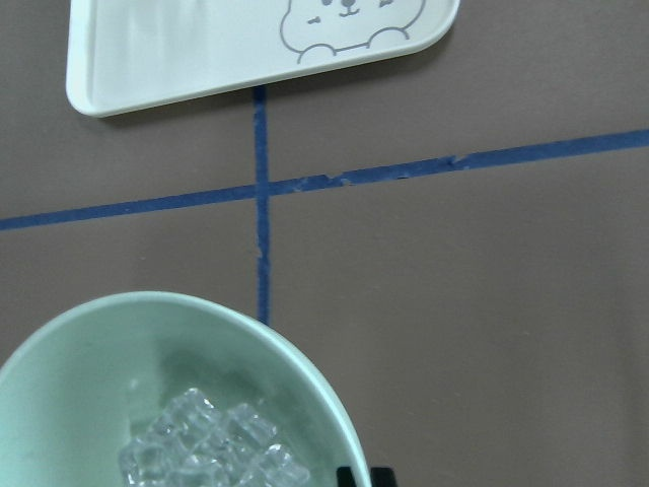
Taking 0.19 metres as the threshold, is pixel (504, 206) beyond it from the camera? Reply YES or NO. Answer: YES.
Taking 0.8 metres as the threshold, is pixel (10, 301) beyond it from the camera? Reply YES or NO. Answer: NO.
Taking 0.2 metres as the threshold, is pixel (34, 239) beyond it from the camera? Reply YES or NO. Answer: YES.
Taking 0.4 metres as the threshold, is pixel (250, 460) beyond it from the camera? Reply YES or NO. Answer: NO.
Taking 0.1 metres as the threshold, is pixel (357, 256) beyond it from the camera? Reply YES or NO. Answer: YES.
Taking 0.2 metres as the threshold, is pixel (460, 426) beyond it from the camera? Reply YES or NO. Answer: YES.
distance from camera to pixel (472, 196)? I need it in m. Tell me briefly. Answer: It's 0.291 metres away.
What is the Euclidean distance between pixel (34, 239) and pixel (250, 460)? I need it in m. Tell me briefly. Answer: About 0.308 metres, straight-line.
